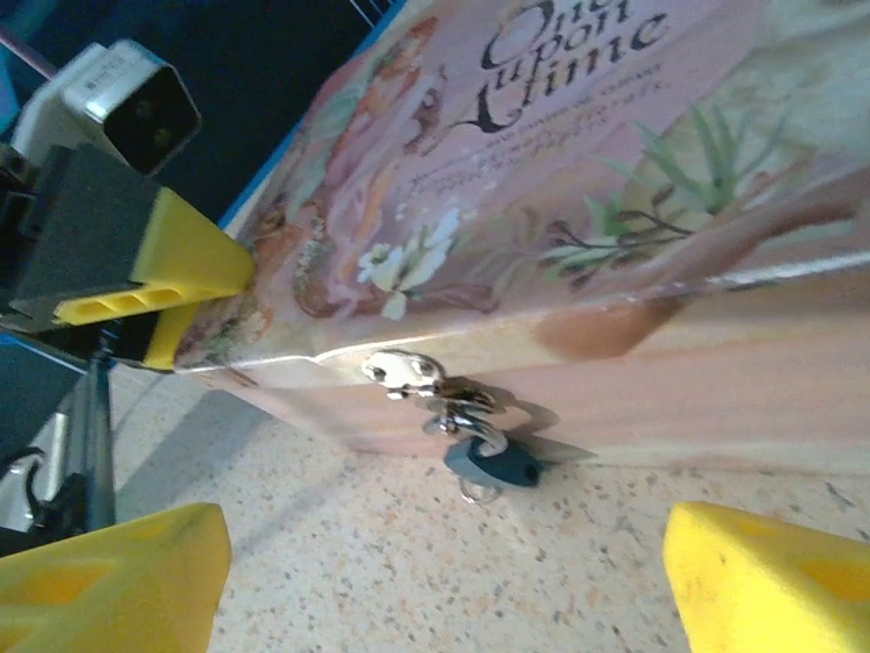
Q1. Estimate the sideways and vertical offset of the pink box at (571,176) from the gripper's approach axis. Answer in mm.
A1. Move 26 millimetres to the right and 52 millimetres up.

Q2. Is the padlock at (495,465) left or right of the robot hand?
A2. Should be right.

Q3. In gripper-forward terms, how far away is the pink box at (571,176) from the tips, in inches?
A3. Approx. 1.8 inches.

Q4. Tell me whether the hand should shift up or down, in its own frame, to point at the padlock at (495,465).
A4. In the gripper's frame, pointing straight at the padlock at (495,465) requires the gripper to move down.

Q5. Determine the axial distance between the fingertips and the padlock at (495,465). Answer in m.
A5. Around 0.058 metres to go.

